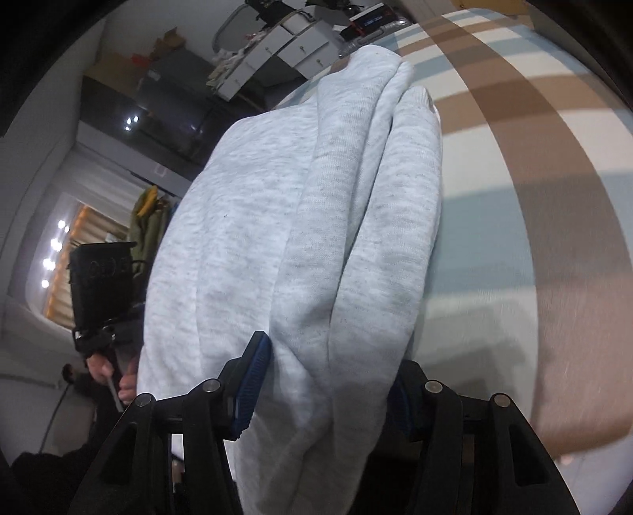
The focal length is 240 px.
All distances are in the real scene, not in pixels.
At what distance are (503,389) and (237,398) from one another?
0.367 feet

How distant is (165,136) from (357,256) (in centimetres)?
288.7

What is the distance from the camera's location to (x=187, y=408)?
0.063 meters

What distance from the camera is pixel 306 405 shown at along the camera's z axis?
3.96 inches

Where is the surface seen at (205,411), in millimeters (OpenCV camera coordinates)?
(-37, 44, 63)

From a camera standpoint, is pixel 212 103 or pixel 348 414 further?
pixel 212 103

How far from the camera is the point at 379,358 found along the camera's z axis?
0.093 m

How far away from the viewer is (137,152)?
2.058m

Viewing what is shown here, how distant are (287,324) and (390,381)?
0.052 metres

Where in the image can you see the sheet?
(546, 206)

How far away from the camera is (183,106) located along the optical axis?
1535 millimetres

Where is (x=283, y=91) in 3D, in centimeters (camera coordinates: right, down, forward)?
(-29.7, -147.6, 155.8)

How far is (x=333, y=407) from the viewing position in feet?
0.316

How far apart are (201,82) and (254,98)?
1.726ft

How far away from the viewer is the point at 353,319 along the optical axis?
0.332 feet

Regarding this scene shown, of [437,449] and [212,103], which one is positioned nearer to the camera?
[437,449]

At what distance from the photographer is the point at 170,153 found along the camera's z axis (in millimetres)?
2177

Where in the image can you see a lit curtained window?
(63,259)

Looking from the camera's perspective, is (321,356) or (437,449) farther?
(321,356)
